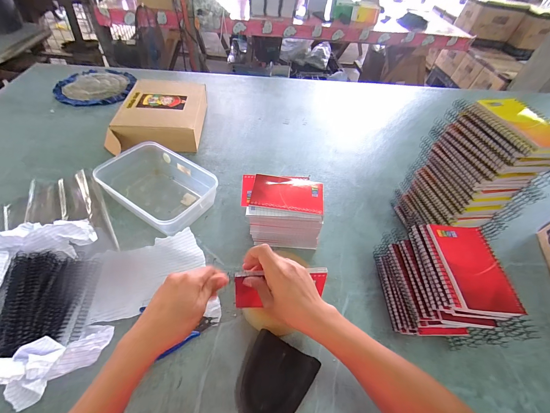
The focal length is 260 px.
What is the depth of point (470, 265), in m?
0.346
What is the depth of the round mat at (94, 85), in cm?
93.4
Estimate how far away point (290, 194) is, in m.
0.473
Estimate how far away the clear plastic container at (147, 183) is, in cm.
57.7
